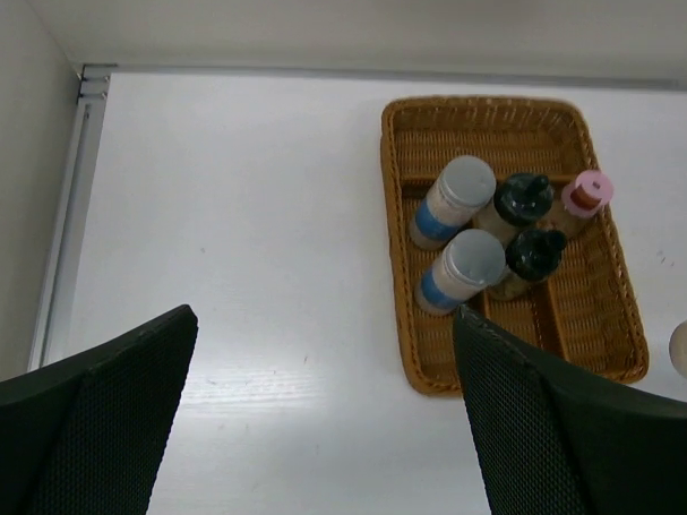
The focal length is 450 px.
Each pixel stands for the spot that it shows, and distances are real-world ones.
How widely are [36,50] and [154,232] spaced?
0.28 meters

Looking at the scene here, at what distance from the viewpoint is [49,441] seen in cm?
7.4

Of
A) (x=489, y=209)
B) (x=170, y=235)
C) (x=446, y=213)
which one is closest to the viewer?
(x=446, y=213)

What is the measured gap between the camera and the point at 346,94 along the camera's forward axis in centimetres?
68.4

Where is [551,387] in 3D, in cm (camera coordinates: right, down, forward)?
(3.8, 2.4, 8.0)

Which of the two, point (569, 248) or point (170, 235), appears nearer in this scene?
point (170, 235)

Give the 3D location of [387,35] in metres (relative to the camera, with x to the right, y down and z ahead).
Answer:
(0.065, -0.324, 0.649)

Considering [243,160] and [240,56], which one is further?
[240,56]

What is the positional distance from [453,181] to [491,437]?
0.39 m

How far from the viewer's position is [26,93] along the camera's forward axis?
21.69 inches

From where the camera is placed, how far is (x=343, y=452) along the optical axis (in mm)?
516

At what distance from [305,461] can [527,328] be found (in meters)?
0.33

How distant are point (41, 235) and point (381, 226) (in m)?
0.45

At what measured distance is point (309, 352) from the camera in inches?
21.64

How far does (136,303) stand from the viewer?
1.801ft

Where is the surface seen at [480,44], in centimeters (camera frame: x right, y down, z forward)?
(20.9, -32.4, 67.6)

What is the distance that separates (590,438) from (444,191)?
0.42 meters

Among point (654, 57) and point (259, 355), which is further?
point (654, 57)

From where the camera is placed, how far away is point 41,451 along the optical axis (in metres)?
0.07

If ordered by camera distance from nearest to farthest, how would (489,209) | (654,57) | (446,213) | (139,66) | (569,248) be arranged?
(446,213) → (489,209) → (569,248) → (139,66) → (654,57)

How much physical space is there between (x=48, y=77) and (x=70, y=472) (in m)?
0.69

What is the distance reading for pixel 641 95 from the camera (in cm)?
73.8

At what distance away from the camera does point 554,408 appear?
0.252ft
